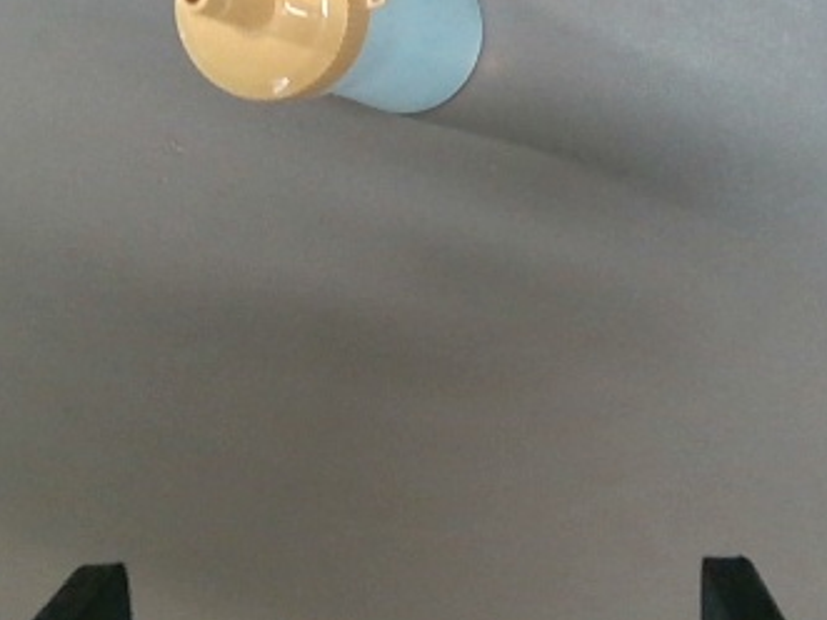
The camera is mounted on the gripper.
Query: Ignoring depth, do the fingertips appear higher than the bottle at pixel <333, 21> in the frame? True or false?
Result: False
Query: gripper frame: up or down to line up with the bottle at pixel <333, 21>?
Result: Up
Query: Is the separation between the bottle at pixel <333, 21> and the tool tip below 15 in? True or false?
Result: True
